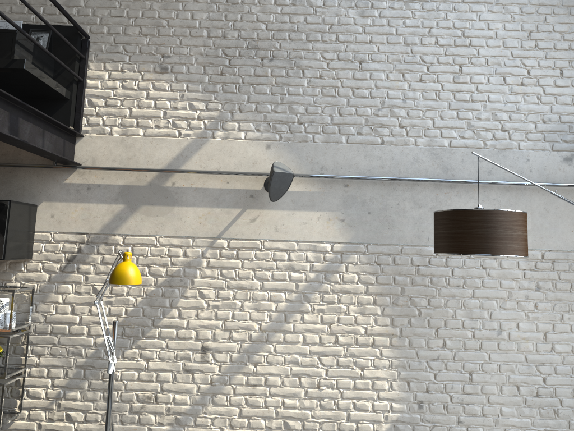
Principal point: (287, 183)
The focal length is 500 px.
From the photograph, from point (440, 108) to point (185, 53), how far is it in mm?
2121

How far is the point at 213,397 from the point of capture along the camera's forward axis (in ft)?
12.2

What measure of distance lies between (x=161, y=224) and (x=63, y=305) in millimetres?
956

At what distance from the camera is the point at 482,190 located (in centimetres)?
391

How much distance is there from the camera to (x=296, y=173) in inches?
153

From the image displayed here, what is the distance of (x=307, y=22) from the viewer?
4.10 m

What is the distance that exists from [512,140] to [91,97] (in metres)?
3.41

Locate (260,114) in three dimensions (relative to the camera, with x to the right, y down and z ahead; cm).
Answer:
(-21, -56, 399)

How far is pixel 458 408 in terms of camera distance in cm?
370

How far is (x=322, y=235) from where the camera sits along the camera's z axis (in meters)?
3.87

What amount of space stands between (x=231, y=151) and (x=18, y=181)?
5.58ft

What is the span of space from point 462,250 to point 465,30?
207 cm

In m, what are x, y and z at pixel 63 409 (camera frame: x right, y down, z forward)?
(-1.67, 1.68, 3.70)

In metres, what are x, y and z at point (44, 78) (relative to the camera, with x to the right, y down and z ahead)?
(-1.70, -0.74, 3.49)

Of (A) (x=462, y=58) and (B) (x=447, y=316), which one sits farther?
(A) (x=462, y=58)

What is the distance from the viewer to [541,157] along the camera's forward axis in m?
3.95

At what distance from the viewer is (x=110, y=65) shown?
13.3 ft

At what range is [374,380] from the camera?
3729 mm

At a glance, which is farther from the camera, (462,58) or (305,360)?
(462,58)

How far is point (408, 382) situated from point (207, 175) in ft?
7.22
